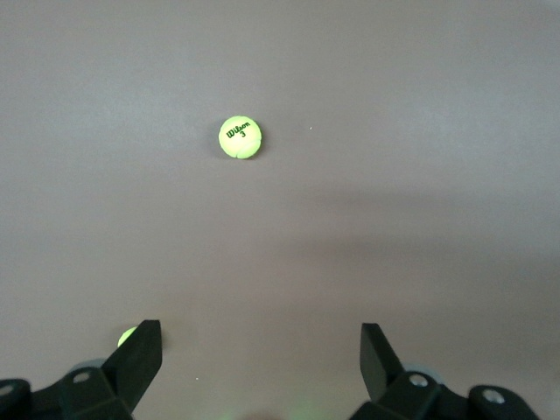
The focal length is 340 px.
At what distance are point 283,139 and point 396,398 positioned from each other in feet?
1.74

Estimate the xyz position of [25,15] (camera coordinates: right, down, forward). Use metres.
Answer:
(-0.409, -0.316, 0.538)

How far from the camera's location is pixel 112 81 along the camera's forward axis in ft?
1.85

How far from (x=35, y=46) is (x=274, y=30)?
38.9 centimetres

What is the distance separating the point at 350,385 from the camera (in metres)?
0.69

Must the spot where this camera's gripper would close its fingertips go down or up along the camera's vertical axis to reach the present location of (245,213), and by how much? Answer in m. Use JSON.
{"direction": "up", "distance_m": 0.064}

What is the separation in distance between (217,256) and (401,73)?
460 millimetres

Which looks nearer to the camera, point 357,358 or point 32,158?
point 32,158

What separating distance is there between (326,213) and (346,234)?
0.187 ft

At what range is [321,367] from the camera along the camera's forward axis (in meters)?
0.68

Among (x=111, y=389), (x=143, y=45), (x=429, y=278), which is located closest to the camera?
(x=111, y=389)

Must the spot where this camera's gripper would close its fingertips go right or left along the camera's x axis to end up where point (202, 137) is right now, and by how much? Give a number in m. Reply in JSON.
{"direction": "left", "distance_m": 0.128}

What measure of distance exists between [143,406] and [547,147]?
92.4 cm

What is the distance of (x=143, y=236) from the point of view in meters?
0.61

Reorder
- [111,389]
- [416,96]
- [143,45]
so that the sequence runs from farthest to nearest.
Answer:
[416,96], [143,45], [111,389]

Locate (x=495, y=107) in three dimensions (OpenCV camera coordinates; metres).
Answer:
(0.384, -0.192, 0.606)

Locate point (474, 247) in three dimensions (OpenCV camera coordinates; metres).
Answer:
(0.371, 0.064, 0.651)

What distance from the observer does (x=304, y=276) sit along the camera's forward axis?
641 millimetres

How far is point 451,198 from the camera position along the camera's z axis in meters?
0.63

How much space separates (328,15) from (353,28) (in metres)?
0.05

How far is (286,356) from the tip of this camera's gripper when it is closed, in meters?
0.55

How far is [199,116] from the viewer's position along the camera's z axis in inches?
22.84

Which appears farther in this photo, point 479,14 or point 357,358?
point 357,358

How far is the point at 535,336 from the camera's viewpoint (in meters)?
0.69

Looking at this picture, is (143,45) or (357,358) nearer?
(143,45)

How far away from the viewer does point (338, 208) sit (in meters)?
0.62

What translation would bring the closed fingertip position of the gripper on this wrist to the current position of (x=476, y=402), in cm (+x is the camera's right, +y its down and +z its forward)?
(6.7, -0.7, -6.5)
